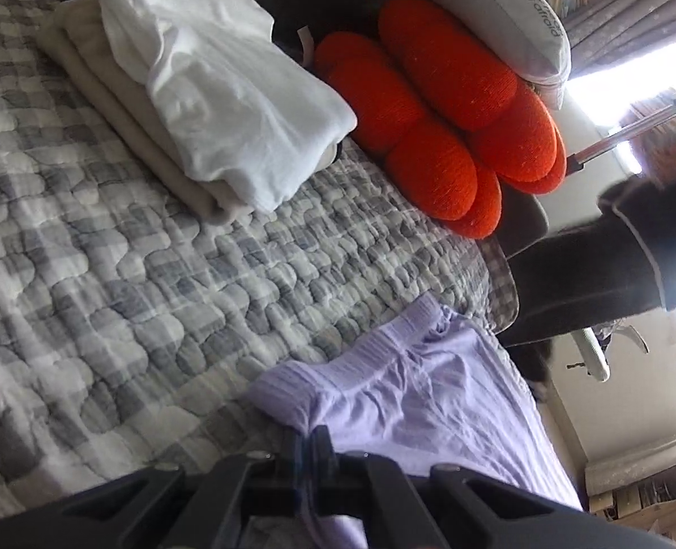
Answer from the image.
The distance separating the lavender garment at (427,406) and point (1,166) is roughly 267 millimeters.
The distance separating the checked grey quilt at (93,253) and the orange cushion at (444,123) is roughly 455 millimeters.
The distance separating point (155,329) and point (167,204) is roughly 78 millimeters.
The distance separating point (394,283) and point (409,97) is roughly 262 millimeters.
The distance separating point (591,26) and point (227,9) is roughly 2045 millimeters.
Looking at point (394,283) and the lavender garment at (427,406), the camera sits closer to the lavender garment at (427,406).
